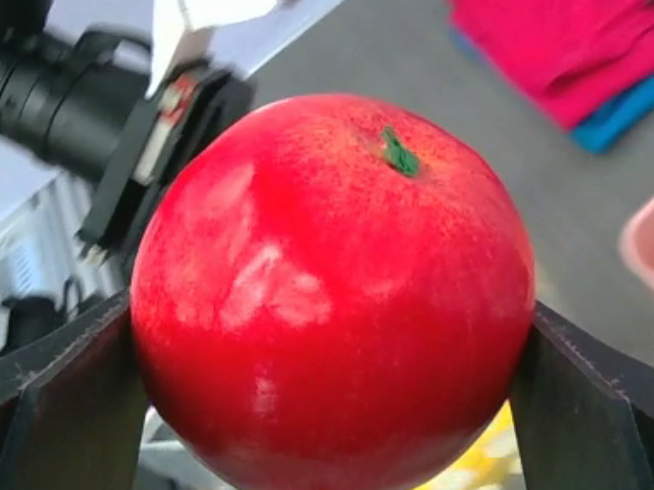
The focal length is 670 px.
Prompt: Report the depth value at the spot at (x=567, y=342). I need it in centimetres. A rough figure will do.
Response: Approximately 11 cm.

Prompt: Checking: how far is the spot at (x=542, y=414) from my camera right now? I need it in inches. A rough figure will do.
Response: It's 5 in away.

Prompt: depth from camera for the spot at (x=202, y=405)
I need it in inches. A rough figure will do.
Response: About 4 in from the camera.

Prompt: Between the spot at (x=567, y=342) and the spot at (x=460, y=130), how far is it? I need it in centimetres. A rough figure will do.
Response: Roughly 53 cm.

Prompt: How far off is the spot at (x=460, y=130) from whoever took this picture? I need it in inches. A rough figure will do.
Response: 24 in, roughly.

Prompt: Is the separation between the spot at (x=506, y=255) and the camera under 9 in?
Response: yes

